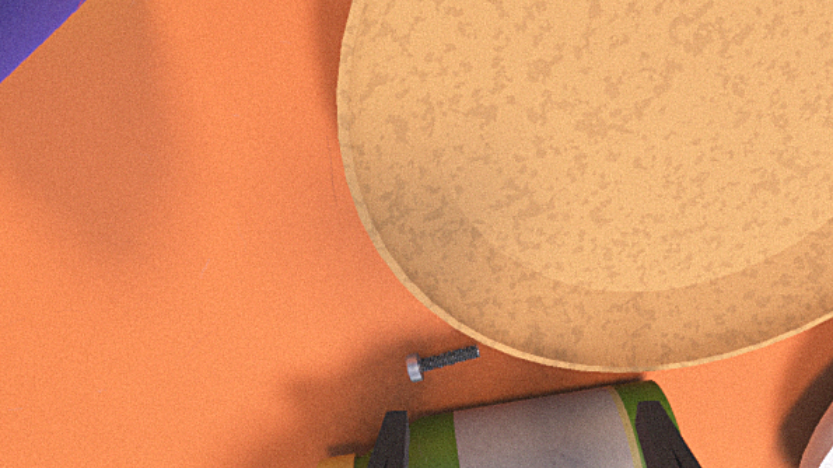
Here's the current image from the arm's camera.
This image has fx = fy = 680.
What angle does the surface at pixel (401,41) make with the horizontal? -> about 28 degrees
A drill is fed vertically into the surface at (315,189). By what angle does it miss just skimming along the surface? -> about 90 degrees
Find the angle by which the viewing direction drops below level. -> about 52 degrees
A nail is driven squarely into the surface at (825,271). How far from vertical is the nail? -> about 30 degrees
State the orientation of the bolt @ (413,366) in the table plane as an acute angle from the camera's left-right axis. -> about 16 degrees
